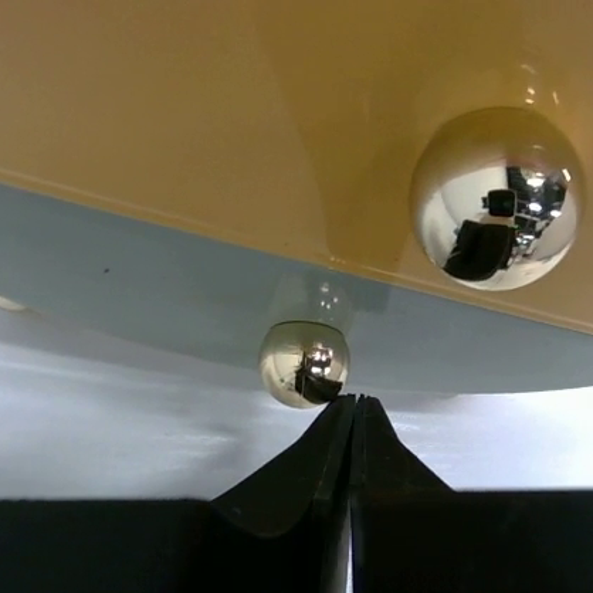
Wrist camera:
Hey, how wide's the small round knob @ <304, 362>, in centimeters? It measures about 2.1 cm.
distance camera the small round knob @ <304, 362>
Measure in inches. 5.2 in or so.
